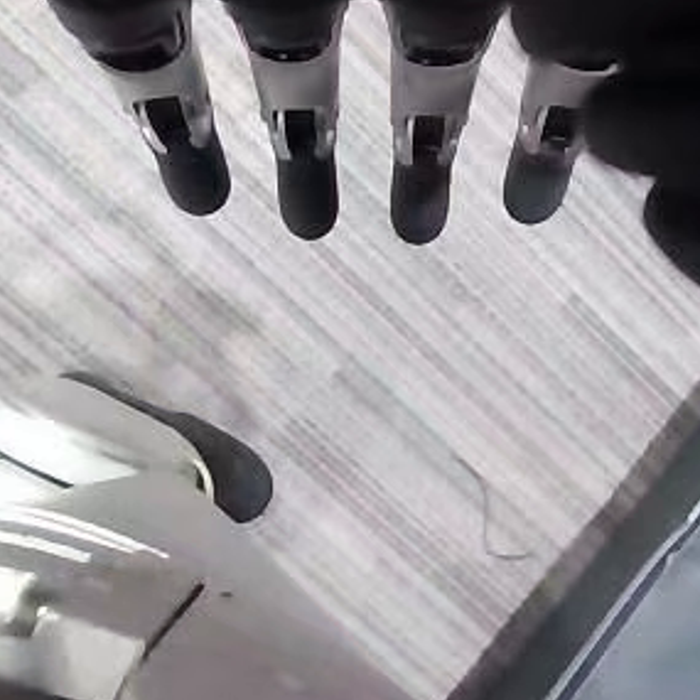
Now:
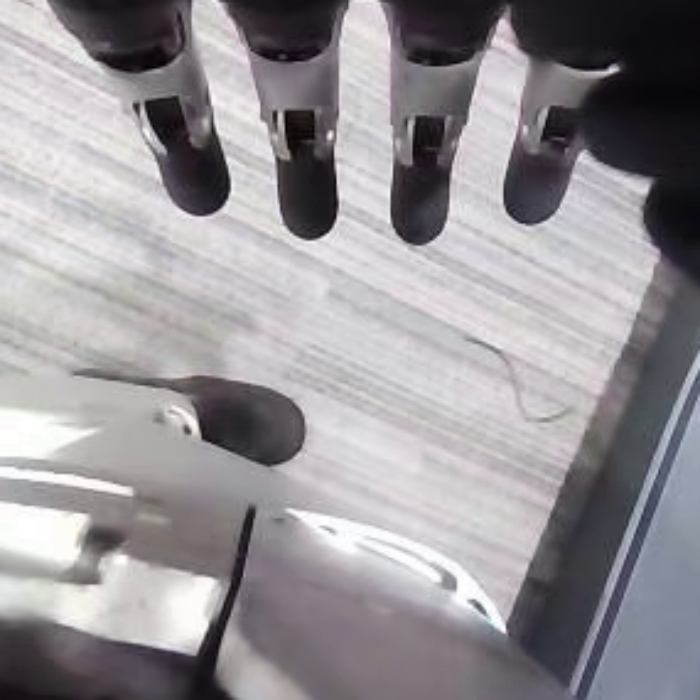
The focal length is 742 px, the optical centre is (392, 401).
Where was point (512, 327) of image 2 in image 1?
[499, 458]
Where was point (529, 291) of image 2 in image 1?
[526, 429]
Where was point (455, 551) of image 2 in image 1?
[382, 660]
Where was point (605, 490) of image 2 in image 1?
[544, 641]
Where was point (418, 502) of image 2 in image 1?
[358, 600]
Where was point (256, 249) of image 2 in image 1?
[281, 313]
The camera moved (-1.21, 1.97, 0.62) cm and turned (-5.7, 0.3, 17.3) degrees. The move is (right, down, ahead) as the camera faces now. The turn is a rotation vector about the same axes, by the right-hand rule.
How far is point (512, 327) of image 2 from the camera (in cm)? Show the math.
In image 1: (499, 458)
Lens distortion: small
Corrected for the turn = (499, 458) rotated by (5.7, -0.3, -17.3) degrees = (496, 351)
Disparity in y = 351 − 327 = 24 px
Pixels from centre = 351 − 401 = -50 px
Depth = (focal length × move down − pixels from centre × move ahead) ÷ disparity = (742 × 1.97 − (-50) × 0.62) ÷ 24 = (1461.74 − (-31)) ÷ 24 = 1492.74 ÷ 24 = 62.2 cm
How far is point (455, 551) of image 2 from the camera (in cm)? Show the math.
In image 1: (382, 660)
Lens distortion: small
Corrected for the turn = (382, 660) rotated by (5.7, -0.3, -17.3) degrees = (443, 573)
Disparity in y = 573 − 551 = 22 px
Pixels from centre = 573 − 401 = 172 px
Depth = (focal length × move down − pixels from centre × move ahead) ÷ disparity = (742 × 1.97 − 172 × 0.62) ÷ 22 = (1461.74 − 106.64) ÷ 22 = 1355.1 ÷ 22 = 61.6 cm
